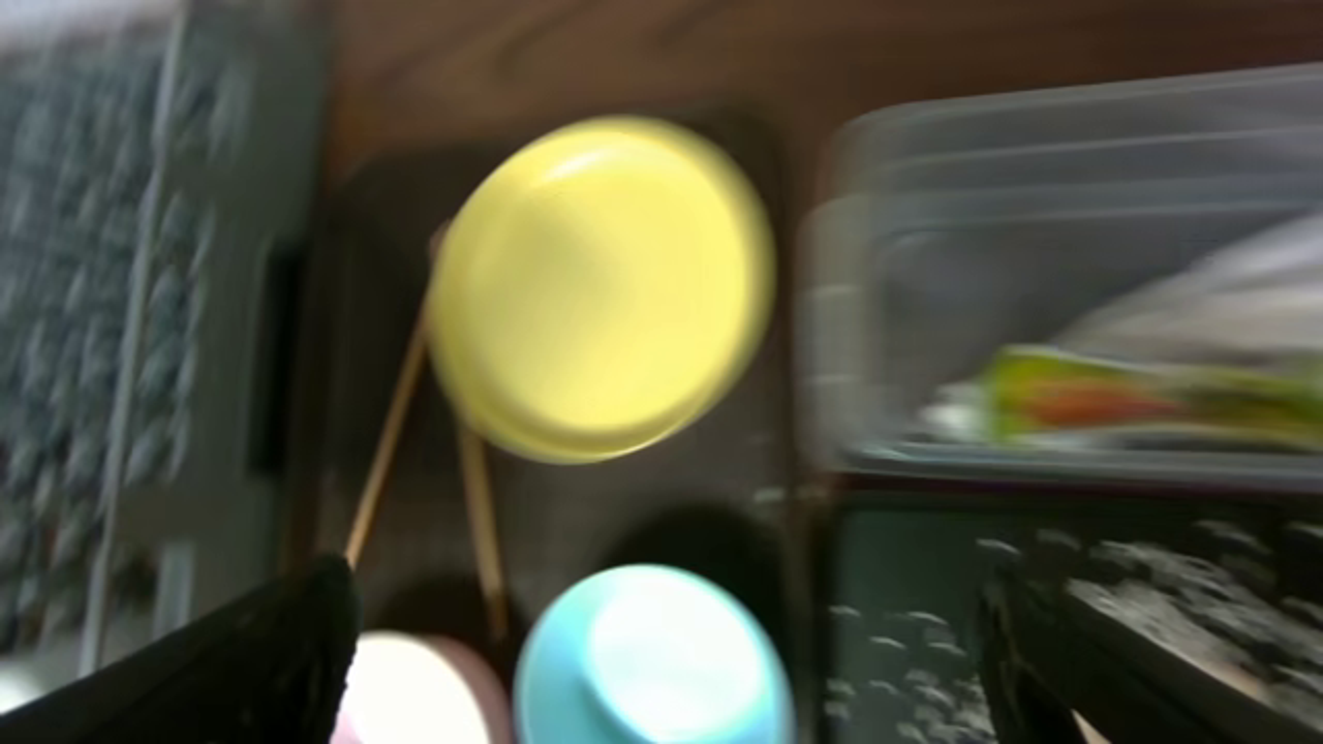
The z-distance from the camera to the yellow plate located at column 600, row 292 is 38 cm.
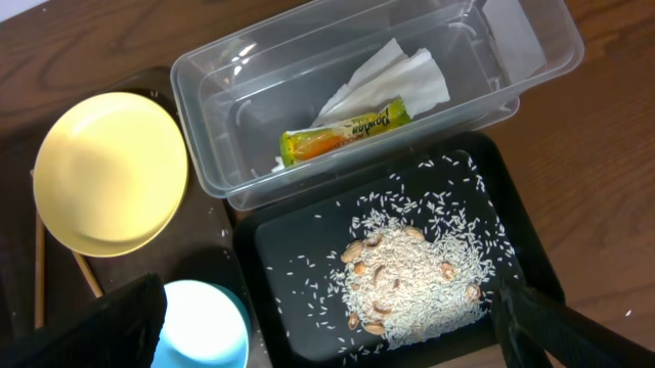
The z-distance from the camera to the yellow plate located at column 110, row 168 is 39 cm.
